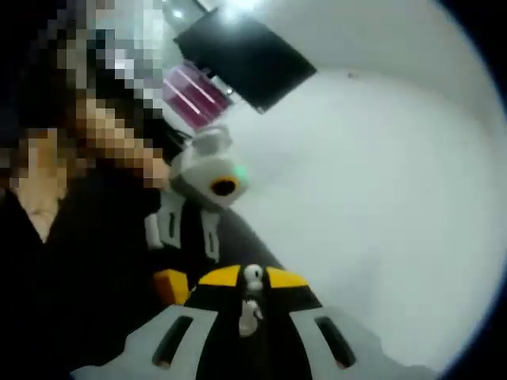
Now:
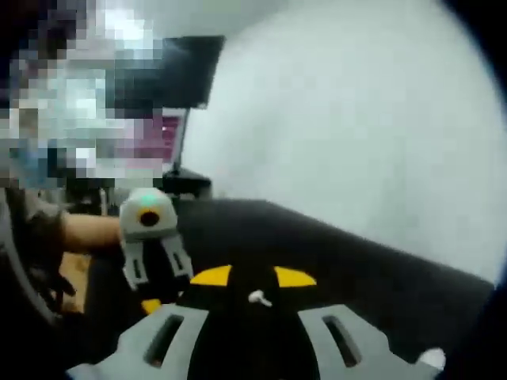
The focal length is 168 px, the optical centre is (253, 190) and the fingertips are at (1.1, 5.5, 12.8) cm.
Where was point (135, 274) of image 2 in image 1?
[168, 230]
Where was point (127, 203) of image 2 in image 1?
[215, 157]
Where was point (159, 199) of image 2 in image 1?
[247, 175]
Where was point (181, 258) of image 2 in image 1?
[213, 240]
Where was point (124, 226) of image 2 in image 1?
[187, 175]
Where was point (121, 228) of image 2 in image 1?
[177, 172]
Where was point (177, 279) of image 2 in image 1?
[207, 260]
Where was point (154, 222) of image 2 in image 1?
[223, 194]
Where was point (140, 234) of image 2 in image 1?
[197, 194]
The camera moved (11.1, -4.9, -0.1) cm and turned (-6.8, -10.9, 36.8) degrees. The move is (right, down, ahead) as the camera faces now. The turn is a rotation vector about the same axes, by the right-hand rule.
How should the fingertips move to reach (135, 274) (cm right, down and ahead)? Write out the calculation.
Same point in image 1: (168, 230)
Lens distortion: too large to triangulate
Depth: about 13.7 cm
Right of the camera: about -13.5 cm
Down from the camera: about 9.5 cm
From the fingertips = (right, down, depth) - fingertips = (-13.5, 9.5, 13.7) - (1.1, 5.5, 12.8) = (-14.6, 4.0, 0.9) cm
Would the fingertips close on that exact spot? no
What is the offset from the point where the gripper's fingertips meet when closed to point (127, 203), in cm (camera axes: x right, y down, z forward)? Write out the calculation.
Same point in image 1: (215, 157)
Lens distortion: too large to triangulate
Depth: about 14.4 cm
Right of the camera: about -13.8 cm
Down from the camera: about 1.4 cm
From the fingertips = (right, down, depth) - fingertips = (-13.8, 1.4, 14.4) - (1.1, 5.5, 12.8) = (-14.9, -4.1, 1.6) cm
Would the fingertips close on that exact spot? no
